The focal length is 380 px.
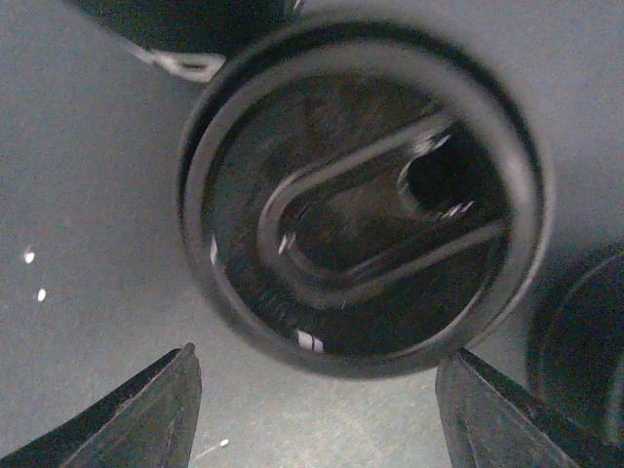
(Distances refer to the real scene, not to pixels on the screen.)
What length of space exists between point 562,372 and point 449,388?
0.178 ft

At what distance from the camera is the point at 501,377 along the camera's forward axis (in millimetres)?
74

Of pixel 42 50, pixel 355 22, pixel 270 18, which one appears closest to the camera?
pixel 355 22

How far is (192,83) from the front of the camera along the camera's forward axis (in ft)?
0.422

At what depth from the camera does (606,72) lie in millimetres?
130

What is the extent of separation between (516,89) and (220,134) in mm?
109

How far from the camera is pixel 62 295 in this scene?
13.2 cm

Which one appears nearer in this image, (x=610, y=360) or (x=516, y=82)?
(x=610, y=360)

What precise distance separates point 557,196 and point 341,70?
0.338 feet

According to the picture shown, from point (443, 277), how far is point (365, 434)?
0.285ft

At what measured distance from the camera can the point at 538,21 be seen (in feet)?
0.423

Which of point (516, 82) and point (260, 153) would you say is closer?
point (260, 153)

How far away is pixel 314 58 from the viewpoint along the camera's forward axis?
0.237 feet

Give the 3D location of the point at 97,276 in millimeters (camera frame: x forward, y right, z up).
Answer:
(132, -73, -14)

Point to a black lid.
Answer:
(361, 195)

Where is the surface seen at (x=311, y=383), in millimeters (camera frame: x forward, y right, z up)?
(136, 1, -53)

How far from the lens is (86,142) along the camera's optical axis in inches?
5.09

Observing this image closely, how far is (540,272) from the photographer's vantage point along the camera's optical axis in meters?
0.135
